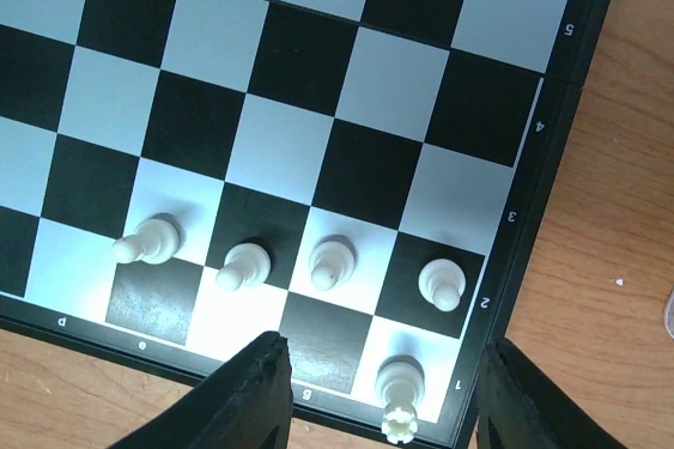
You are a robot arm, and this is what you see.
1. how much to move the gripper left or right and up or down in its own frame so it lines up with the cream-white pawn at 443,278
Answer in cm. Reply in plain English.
The alignment correction needed for the cream-white pawn at 443,278 in the gripper's own frame is 1.8 cm to the right and 2.3 cm down.
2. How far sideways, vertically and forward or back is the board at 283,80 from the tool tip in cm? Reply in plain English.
Measured from the fingertips in the gripper frame, the board at 283,80 lies 3.7 cm to the left, 3.3 cm up and 9.1 cm forward.
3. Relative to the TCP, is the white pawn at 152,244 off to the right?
No
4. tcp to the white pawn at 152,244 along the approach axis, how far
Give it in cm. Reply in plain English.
Along where the gripper points, the separation between its tips and the white pawn at 152,244 is 6.1 cm.
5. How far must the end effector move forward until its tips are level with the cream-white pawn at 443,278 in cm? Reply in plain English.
In the pointing direction, the distance still to close between the jaws and the cream-white pawn at 443,278 is 5.6 cm.
